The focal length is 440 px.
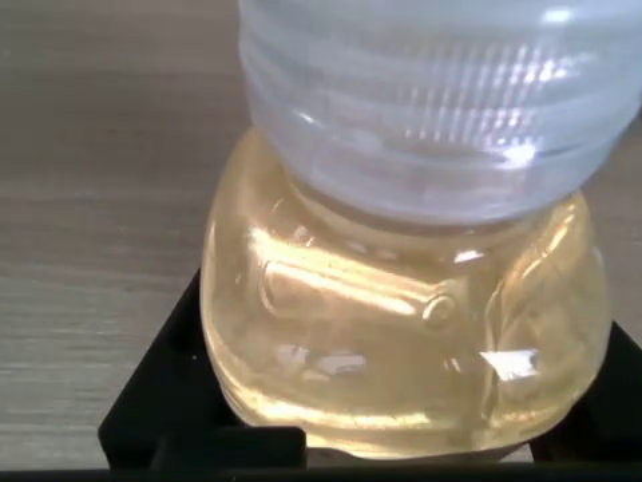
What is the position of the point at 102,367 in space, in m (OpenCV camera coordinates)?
(-0.104, 0.060, 0.209)

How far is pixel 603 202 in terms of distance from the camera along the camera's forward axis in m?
0.272

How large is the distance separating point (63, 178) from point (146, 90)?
84mm

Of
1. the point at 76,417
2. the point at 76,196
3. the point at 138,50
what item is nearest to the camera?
the point at 76,417

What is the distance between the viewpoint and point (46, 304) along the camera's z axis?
223mm

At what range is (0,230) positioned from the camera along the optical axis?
24.2 cm

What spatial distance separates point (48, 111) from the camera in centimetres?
28.5

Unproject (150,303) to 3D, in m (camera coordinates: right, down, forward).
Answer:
(-0.088, 0.032, 0.227)

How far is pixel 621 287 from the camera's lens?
24.4cm

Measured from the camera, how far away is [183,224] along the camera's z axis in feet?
0.820

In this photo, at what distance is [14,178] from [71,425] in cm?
15.1

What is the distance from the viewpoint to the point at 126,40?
321mm

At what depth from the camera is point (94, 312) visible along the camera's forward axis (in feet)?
0.729

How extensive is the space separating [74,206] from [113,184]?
0.97 inches

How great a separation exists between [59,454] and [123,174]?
152 millimetres

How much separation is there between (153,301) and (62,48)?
215mm

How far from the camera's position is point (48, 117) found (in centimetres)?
28.3

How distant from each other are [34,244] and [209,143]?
114 mm

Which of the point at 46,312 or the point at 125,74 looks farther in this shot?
the point at 125,74

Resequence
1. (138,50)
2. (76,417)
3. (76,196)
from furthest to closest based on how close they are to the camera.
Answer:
(138,50)
(76,196)
(76,417)

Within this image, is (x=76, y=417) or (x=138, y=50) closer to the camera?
(x=76, y=417)

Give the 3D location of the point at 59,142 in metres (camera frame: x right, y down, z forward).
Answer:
(-0.163, -0.062, 0.274)
